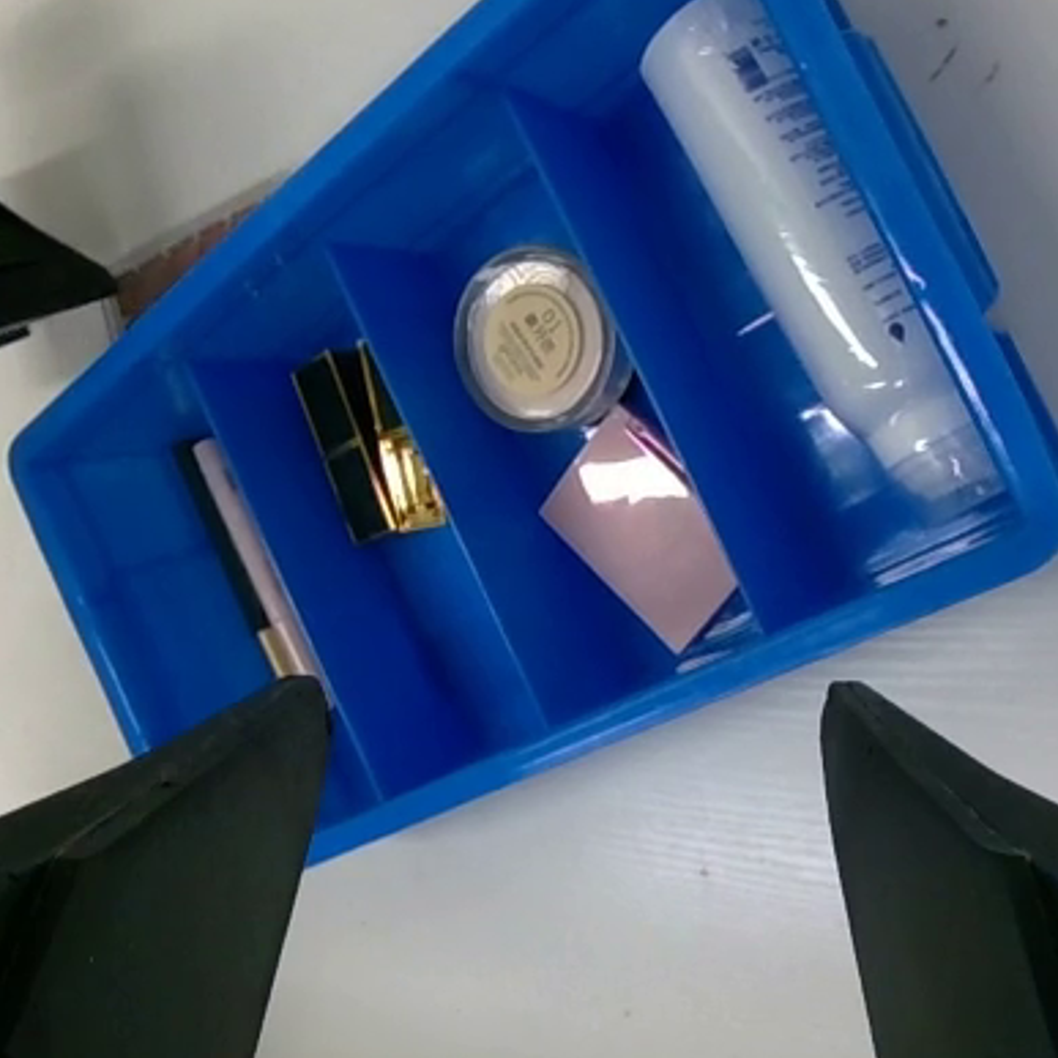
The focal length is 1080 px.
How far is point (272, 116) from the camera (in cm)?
43.5
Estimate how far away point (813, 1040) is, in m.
0.389
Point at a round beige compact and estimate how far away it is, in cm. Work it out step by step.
Location: (531, 337)
Edge pixels: (502, 255), (566, 427)
Span in pixels = sqrt((566 - 502)**2 + (427 - 255)**2) = 184 px
True span ~ 6.1 cm
Distance from the camera = focal length * true span / span in pixels = 1080 * 6.1 / 184 = 35.8 cm
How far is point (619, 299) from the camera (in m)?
0.317
